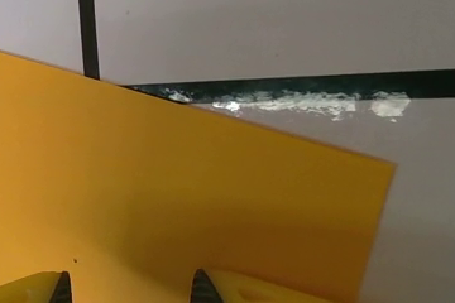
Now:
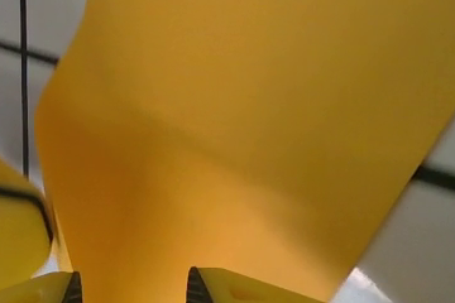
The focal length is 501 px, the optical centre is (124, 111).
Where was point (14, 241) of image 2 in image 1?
out of view
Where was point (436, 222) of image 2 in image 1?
out of view
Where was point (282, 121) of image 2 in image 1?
out of view
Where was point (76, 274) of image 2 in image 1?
on the gripper
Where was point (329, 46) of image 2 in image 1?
out of view
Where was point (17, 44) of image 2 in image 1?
out of view
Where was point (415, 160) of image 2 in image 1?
out of view
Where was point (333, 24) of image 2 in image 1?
out of view
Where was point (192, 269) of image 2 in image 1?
on the gripper
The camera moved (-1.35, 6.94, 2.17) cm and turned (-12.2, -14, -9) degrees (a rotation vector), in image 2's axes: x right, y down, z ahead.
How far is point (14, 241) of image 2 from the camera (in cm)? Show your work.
Same point in image 1: out of view, so can't triangulate
Estimated depth: about 11.1 cm
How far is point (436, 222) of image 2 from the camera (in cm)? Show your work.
Same point in image 1: out of view, so can't triangulate
Estimated depth: about 8.3 cm
